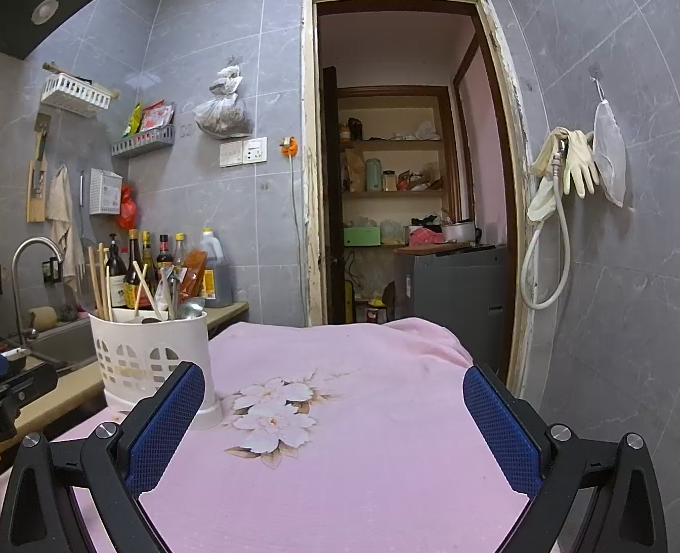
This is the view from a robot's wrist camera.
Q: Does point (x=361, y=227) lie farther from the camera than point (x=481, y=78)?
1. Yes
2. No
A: 1
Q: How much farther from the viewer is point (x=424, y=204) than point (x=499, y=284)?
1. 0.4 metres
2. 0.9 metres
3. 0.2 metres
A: 2
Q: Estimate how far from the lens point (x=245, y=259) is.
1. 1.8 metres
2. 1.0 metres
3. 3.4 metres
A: 2
